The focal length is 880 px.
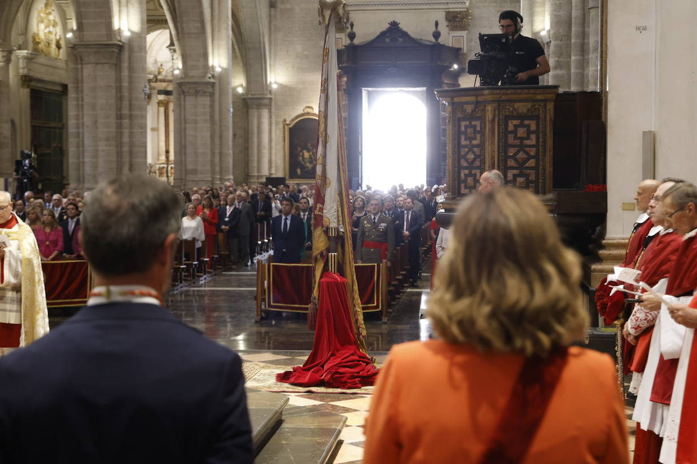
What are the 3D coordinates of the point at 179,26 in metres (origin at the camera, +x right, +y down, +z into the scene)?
(-4.54, -5.51, 23.47)

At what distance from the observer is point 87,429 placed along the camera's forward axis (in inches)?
66.6

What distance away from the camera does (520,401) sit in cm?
160

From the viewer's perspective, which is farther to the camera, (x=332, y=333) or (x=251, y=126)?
(x=251, y=126)

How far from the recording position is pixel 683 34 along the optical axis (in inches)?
276

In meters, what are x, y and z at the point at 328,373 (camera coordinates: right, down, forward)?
(-0.17, 1.23, 7.61)

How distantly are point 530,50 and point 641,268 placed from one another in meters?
3.54

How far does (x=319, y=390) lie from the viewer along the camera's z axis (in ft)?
24.6

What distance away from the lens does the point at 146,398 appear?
5.52ft

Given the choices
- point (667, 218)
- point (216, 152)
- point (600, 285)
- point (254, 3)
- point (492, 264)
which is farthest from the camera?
point (254, 3)

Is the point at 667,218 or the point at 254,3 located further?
the point at 254,3

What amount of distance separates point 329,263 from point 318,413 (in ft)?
6.35

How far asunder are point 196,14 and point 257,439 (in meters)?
19.9

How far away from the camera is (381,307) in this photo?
1130 centimetres

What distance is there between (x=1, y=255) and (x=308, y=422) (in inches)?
111

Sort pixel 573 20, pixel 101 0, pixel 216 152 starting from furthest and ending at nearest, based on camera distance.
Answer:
pixel 216 152, pixel 101 0, pixel 573 20

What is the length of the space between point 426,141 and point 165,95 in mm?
13156

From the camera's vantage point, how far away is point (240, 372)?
179 cm

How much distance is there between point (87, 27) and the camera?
17.5m

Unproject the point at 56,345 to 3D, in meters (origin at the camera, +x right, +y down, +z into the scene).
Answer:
(-0.57, 0.22, 1.72)

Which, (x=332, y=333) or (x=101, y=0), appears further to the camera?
(x=101, y=0)

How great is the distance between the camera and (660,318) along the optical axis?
425 centimetres

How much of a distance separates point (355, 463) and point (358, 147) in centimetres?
2186
